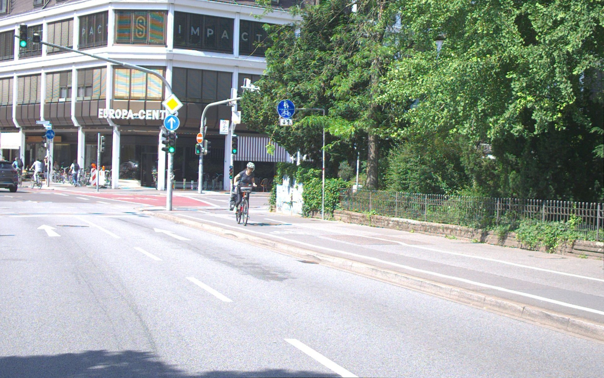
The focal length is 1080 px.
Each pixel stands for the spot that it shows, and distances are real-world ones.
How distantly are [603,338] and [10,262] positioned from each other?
9999 millimetres

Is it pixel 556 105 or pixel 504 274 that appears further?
pixel 556 105

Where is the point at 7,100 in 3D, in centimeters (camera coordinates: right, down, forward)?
(-2133, -612, 7851)

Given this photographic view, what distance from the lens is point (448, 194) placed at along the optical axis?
2880 centimetres

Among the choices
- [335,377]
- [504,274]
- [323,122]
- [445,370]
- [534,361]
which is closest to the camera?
[335,377]

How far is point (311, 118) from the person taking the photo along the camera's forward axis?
3535 cm

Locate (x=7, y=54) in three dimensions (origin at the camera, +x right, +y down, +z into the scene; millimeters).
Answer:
(-21310, -9406, 78394)

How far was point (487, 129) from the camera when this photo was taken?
23.0 m

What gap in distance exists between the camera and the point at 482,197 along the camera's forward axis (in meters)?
25.0

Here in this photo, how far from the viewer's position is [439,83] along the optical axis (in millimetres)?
22399

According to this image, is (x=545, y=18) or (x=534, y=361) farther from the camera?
(x=545, y=18)

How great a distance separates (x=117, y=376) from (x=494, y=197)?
56.9 feet

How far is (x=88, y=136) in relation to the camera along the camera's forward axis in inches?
2682

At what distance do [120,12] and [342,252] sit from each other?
46.5 metres

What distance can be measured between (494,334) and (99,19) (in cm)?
5858

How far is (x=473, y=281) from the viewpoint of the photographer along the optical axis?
1511 centimetres

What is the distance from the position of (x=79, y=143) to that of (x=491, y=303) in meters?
65.8

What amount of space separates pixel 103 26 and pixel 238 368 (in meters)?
60.4

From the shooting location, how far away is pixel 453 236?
25.7 metres

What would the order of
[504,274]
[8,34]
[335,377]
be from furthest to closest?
[8,34]
[504,274]
[335,377]

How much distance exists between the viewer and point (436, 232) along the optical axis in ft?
88.0

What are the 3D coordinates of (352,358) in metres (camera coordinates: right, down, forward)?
(0.45, 1.47, 9.21)

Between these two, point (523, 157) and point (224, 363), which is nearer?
point (224, 363)
